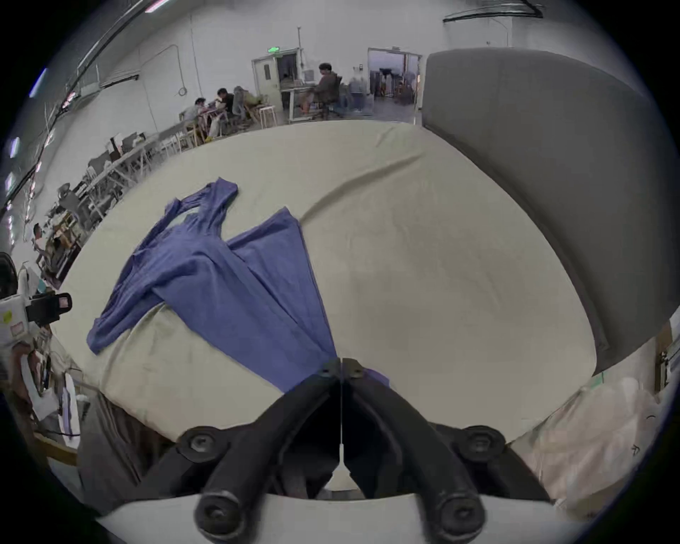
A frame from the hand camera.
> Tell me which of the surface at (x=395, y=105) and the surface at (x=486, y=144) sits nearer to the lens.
The surface at (x=486, y=144).
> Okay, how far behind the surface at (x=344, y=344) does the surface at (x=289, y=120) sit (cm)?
Around 308.9 cm.
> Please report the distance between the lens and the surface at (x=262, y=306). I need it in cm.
Around 25.4 cm.
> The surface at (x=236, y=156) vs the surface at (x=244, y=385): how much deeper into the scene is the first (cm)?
Around 49.5 cm.
